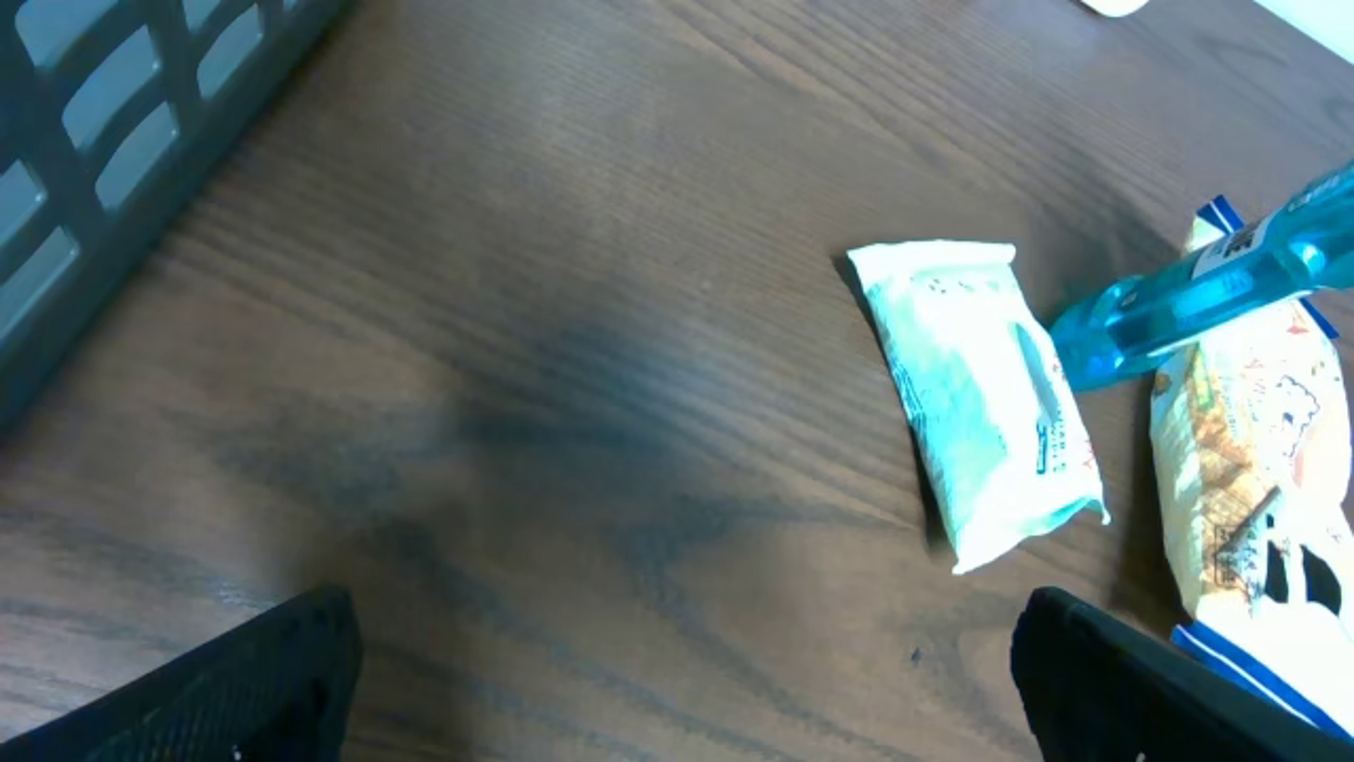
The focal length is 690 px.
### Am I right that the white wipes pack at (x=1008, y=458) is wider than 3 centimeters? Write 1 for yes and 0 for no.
1

